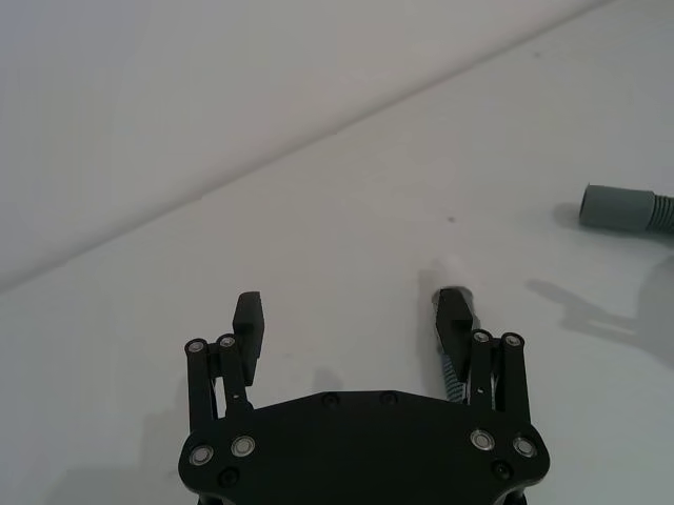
Comparing how far pixel (289, 446) and pixel (64, 445) are from the camera, the nearer is pixel (289, 446).
Seen from the camera, pixel (607, 478) lies at a depth of eighteen centimetres.
Between pixel (254, 435) and pixel (560, 441), the nearer to the camera turns out to be pixel (254, 435).
